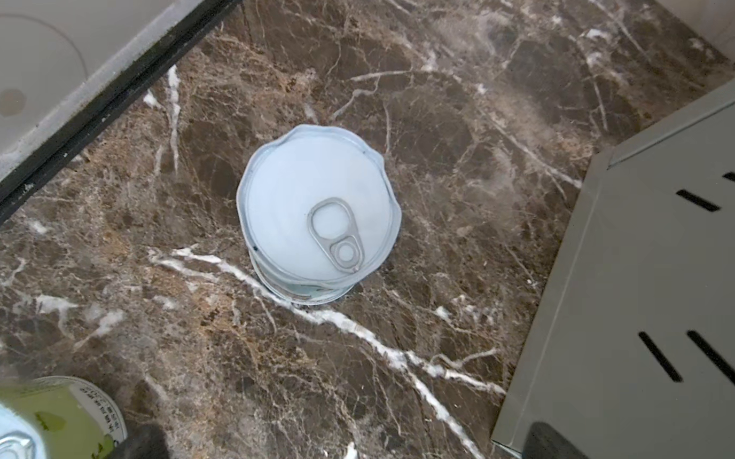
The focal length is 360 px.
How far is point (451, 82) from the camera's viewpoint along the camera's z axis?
0.277 m

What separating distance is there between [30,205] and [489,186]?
11.11 inches

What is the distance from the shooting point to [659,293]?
0.562 ft

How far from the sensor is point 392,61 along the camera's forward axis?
269 mm

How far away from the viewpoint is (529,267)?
252mm

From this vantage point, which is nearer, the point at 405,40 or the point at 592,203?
the point at 592,203

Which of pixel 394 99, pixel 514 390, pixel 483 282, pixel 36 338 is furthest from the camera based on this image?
pixel 394 99

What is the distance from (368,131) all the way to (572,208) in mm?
158

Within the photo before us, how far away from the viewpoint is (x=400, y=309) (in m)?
0.223

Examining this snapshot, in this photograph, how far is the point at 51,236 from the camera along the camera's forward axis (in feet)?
0.607

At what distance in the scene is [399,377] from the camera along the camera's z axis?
21.2 cm

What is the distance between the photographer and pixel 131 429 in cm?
17.2

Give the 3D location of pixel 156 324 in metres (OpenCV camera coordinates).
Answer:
(-0.116, 0.049, 0.187)

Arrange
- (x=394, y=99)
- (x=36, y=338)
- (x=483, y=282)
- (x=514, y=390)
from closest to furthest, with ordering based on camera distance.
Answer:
1. (x=36, y=338)
2. (x=514, y=390)
3. (x=483, y=282)
4. (x=394, y=99)

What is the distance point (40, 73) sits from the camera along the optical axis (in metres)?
0.220

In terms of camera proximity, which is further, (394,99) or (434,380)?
(394,99)

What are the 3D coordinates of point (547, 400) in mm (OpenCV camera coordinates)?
(94, 84, 194)

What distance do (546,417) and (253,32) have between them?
28.3 cm

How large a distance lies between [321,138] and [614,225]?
7.10 inches

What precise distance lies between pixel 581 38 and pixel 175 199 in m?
0.342

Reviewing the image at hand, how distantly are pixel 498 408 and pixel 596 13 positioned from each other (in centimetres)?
32.3

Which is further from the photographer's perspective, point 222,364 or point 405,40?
point 405,40

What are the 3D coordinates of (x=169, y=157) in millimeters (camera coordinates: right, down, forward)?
(-121, -41, 212)
